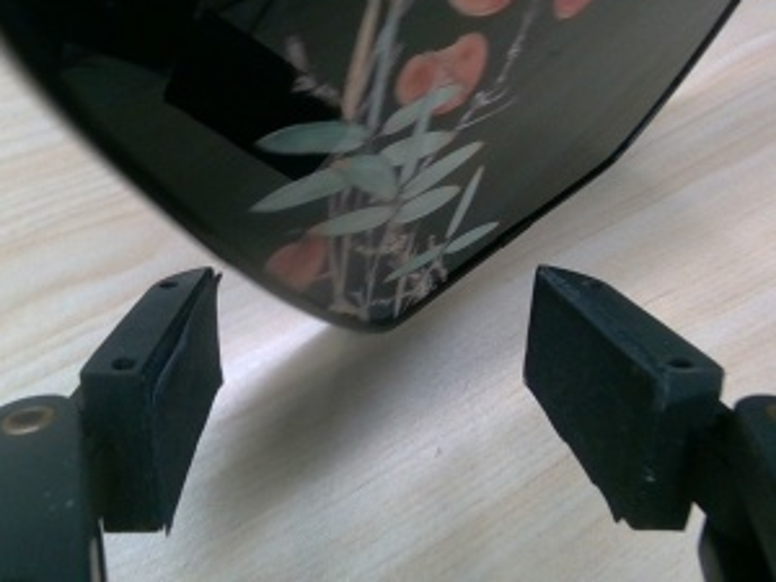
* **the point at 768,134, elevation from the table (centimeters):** 0.0
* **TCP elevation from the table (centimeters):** 2.9
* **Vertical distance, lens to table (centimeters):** 12.9
